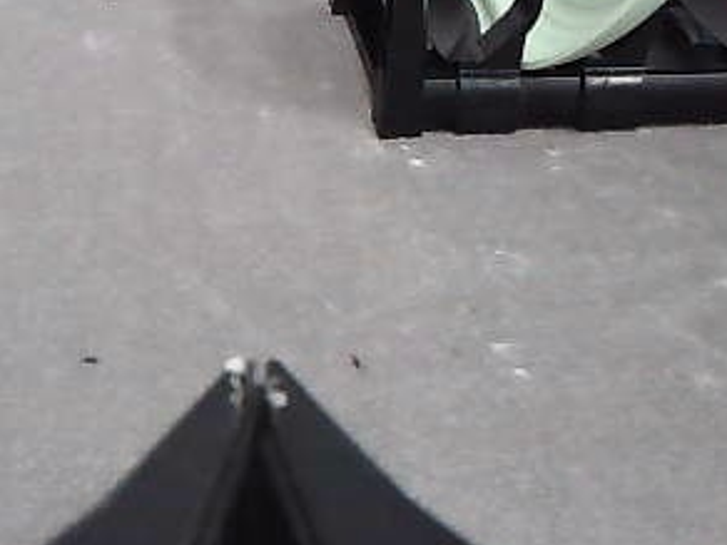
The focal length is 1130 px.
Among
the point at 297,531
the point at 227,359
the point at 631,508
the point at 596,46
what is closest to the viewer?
the point at 297,531

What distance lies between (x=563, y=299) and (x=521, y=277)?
1.5cm

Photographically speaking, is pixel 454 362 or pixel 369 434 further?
pixel 454 362

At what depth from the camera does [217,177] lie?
1.239 ft

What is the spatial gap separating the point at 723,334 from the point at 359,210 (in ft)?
0.38

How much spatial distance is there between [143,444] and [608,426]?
0.392ft

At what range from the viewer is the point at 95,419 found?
0.29 metres

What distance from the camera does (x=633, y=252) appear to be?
1.203 ft

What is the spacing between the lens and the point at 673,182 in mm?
402

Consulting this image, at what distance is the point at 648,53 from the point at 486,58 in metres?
0.09

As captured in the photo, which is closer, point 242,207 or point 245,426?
point 245,426

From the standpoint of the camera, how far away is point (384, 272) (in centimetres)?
34.6

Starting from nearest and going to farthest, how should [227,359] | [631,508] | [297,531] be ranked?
[297,531] → [631,508] → [227,359]

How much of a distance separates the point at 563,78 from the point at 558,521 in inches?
7.55

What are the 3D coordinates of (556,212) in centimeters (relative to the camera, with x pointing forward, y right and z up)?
(38.1, 6.3, 2.0)

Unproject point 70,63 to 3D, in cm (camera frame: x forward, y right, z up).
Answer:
(43.2, -11.5, 8.2)

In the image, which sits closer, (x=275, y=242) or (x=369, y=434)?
(x=369, y=434)

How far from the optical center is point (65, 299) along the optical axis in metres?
0.32

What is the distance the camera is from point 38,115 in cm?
39.9

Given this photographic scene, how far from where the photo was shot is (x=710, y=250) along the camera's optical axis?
14.62 inches

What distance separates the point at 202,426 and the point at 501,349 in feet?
0.72

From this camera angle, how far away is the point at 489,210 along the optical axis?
379 mm

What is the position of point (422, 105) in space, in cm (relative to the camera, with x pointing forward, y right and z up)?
(40.8, 2.1, 6.0)
